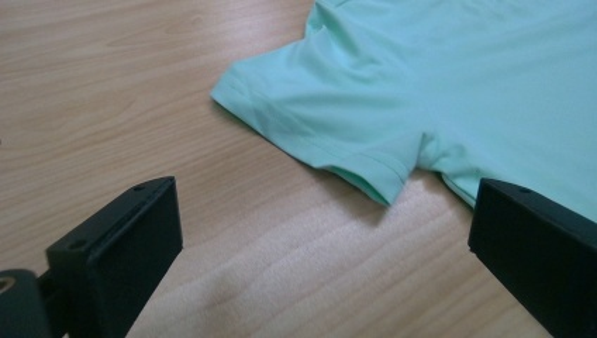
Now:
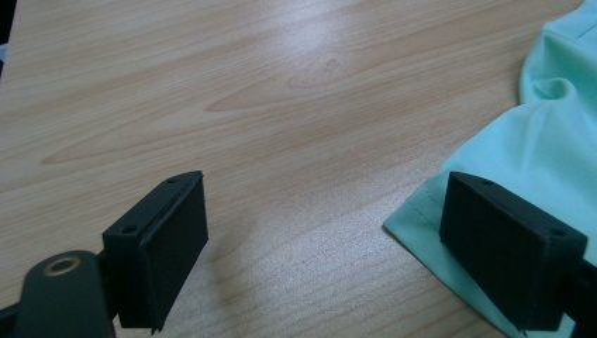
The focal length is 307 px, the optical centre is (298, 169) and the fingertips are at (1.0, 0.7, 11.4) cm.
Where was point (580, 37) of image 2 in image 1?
[340, 5]
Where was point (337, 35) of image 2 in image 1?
[202, 5]
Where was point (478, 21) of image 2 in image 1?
out of view
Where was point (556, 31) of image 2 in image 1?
[322, 0]
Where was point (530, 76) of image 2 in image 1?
[309, 24]
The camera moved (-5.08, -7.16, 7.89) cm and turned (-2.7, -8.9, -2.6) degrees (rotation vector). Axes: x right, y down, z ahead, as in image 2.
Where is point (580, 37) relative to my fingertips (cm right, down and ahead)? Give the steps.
In image 1: (340, 5)
Lens distortion: small
Without the rotation = (340, 5) rotated by (2.7, 8.9, 2.6) degrees = (400, -17)
Shift in x = 400 - 580 = -180 px
Pixels from centre = 400 - 298 = 102 px
Depth = (focal length × move right - pixels from centre × move ahead) / shift = (307 × (-5.08) - 102 × 7.89) / (-180) = (-1559.56 - 804.78) / (-180) = -2364.34 / (-180) = 13.1 cm
Right of the camera = (x - centre x) × depth / focal length = (580 - 298) × 13.1 / 307 = 12.0 cm
Down from the camera = (y - centre y) × depth / focal length = (37 - 169) × 13.1 / 307 = -5.6 cm
Offset = (right, down, depth) - fingertips = (12.0, -5.6, 13.1) - (1.0, 0.7, 11.4) = (11.0, -6.3, 1.7) cm
Between the fingers? no
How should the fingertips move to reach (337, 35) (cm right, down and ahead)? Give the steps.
In image 1: (202, 5)
Lens distortion: small
Without the rotation = (202, 5) rotated by (2.7, 8.9, 2.6) degrees = (258, -11)
Shift in x = 258 - 337 = -79 px
Pixels from centre = 258 - 298 = -40 px
Depth = (focal length × move right - pixels from centre × move ahead) / shift = (307 × (-5.08) - (-40) × 7.89) / (-79) = (-1559.56 - (-315.6)) / (-79) = -1243.96 / (-79) = 15.7 cm
Right of the camera = (x - centre x) × depth / focal length = (337 - 298) × 15.7 / 307 = 2.0 cm
Down from the camera = (y - centre y) × depth / focal length = (35 - 169) × 15.7 / 307 = -6.9 cm
Offset = (right, down, depth) - fingertips = (2.0, -6.9, 15.7) - (1.0, 0.7, 11.4) = (1.0, -7.6, 4.3) cm
Between the fingers? no
